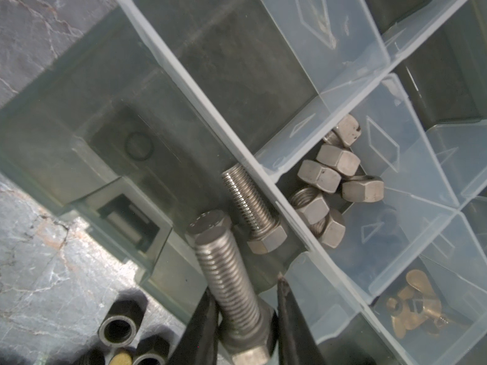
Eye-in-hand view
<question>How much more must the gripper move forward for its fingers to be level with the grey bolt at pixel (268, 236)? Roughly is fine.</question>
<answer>The grey bolt at pixel (268, 236): 0.03 m.</answer>
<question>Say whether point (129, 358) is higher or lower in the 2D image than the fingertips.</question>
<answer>Point (129, 358) is lower in the 2D image.</answer>
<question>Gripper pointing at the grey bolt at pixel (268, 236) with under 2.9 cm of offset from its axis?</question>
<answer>yep</answer>
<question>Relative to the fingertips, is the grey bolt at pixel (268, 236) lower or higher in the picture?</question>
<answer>In the picture, the grey bolt at pixel (268, 236) appears higher than the fingertips.</answer>
